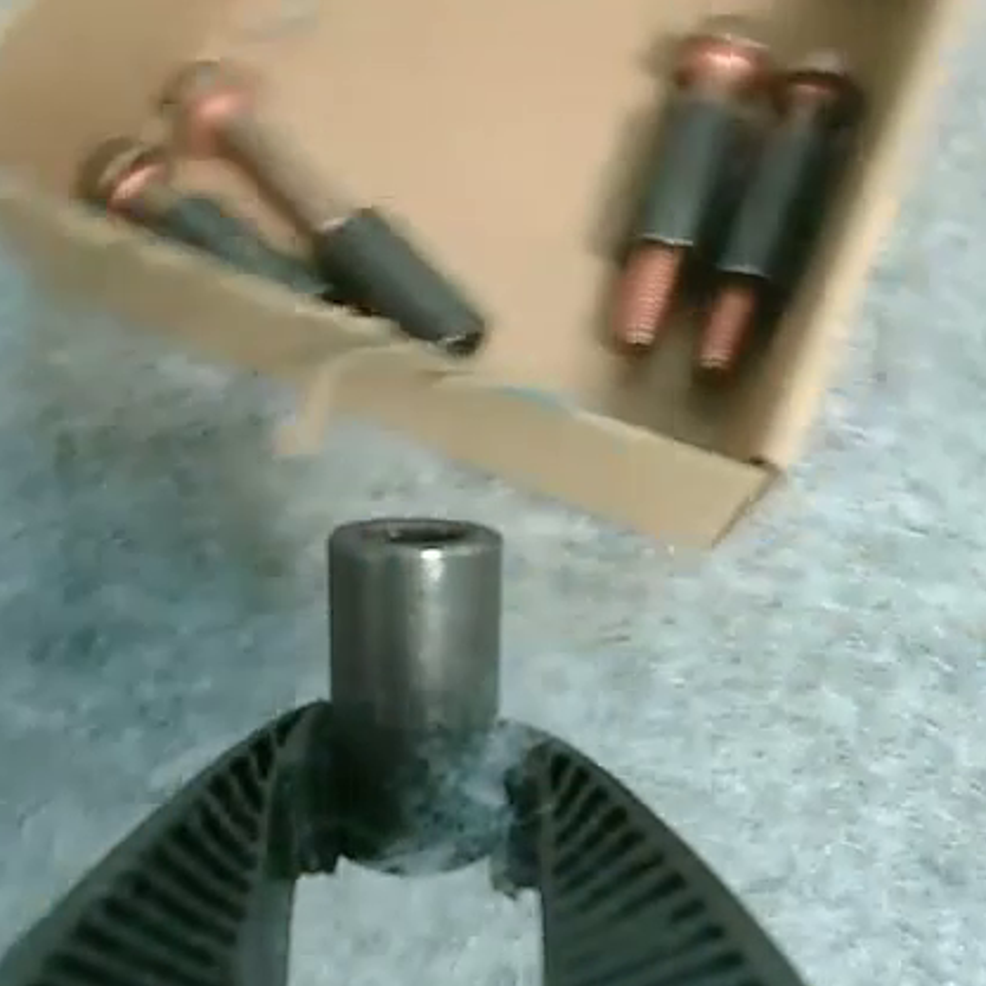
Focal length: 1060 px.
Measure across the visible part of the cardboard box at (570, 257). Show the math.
Actual span ≈ 15.5 cm
Edge pixels: (24, 257), (871, 257)
Apparent span = 871 - 24 = 847 px
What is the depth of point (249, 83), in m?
0.223
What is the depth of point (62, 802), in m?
0.197
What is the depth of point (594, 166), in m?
0.235
